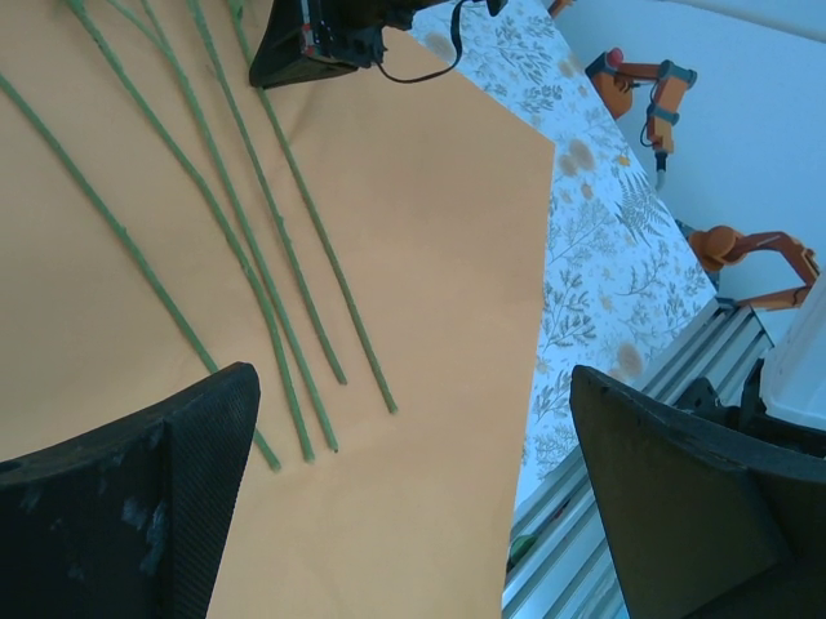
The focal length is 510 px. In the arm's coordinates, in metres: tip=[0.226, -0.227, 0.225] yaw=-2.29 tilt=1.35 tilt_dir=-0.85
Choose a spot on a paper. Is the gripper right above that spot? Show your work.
Paper: at (429, 179)
Spot straight below the gripper: (246, 465)
Error right in the picture: about 0.129 m
Error up in the picture: about 0.272 m
Picture right, in the arm's axes = (cos(yaw), sin(yaw)) = (cos(-2.29), sin(-2.29)) = (-0.659, -0.752)
Picture up, in the arm's axes = (-sin(yaw), cos(yaw)) = (0.752, -0.659)
Move = error right * picture right + error up * picture up = 0.129 * (-0.659, -0.752) + 0.272 * (0.752, -0.659) = (0.120, -0.276) m
Target = tip + move = (0.226, -0.227) + (0.120, -0.276) = (0.346, -0.503) m
Length of the move = sqrt(0.120^2 + (-0.276)^2) = 0.301 m
Lined up (within 0.02 m)? 0.301 >= 0.02, so no
